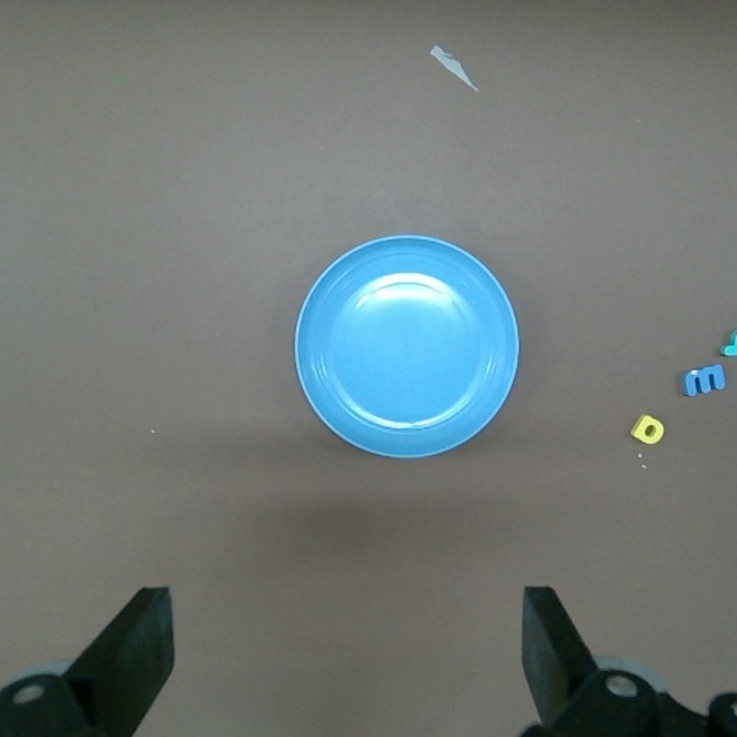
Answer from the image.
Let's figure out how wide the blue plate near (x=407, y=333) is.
7.8 inches

